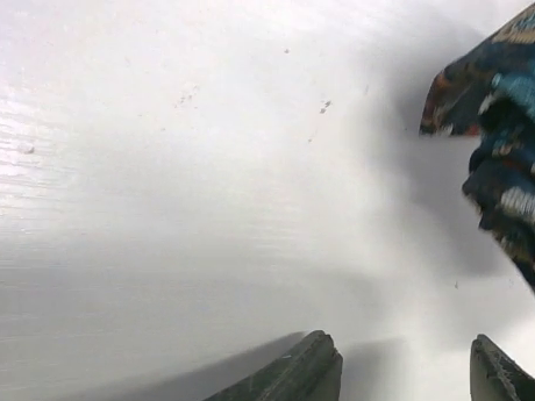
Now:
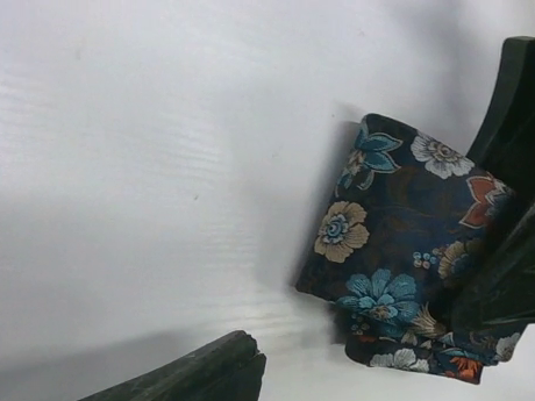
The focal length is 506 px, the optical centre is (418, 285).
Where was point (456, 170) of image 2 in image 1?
moved
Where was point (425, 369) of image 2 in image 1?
moved
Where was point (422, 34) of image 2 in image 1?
out of view
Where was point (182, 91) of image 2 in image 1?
out of view
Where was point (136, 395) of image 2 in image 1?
on the gripper
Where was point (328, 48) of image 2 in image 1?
out of view
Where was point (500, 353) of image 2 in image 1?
moved
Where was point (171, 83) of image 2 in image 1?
out of view
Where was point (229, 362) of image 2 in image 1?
on the gripper
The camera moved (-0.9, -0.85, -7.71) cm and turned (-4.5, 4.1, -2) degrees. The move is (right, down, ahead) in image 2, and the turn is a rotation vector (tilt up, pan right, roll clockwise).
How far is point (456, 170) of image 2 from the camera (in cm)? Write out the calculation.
Same point in image 1: it moved, so can't triangulate
Estimated depth ≈ 19.9 cm
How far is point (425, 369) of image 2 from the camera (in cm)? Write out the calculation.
Same point in image 1: it moved, so can't triangulate
Estimated depth ≈ 22.0 cm
